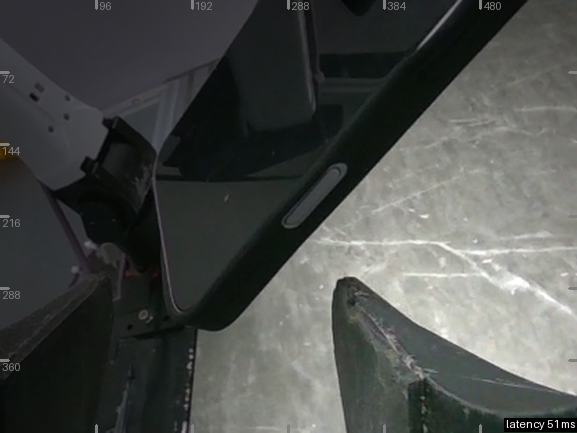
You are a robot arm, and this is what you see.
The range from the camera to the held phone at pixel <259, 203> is 132 millimetres.
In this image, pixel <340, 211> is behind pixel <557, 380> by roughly 156 millimetres.
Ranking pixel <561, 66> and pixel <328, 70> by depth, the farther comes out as pixel <561, 66>.
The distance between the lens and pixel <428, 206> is 501 millimetres.
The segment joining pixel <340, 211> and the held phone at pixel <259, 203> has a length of 408 millimetres.
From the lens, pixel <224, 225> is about 142 millimetres away.
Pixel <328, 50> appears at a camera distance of 129 millimetres.
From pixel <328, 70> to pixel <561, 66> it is 476 millimetres.
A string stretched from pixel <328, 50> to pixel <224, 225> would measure 47 millimetres.
